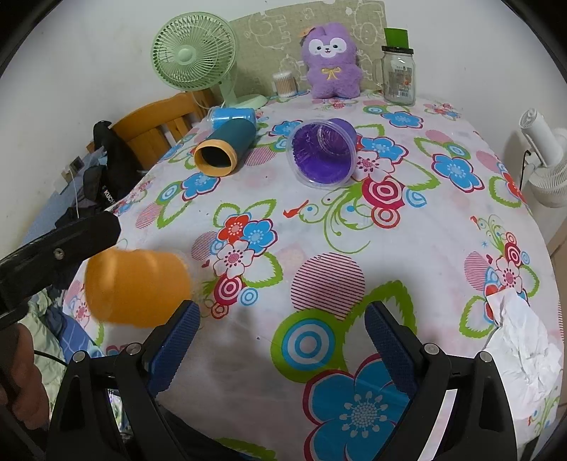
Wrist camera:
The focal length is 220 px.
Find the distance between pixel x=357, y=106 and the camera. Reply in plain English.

It's 0.381 meters away.

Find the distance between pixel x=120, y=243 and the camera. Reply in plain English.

It's 0.279 meters away.

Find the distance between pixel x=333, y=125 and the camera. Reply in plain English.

It's 0.184 meters away.

